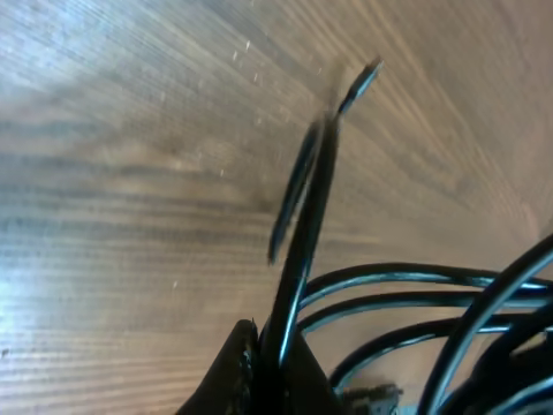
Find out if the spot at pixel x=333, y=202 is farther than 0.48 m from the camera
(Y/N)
N
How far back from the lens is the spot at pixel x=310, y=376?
about 0.065 m
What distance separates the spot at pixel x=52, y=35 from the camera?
about 0.163 m
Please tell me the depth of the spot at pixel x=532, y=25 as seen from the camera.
about 0.451 m
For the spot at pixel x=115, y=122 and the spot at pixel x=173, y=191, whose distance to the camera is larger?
the spot at pixel x=173, y=191
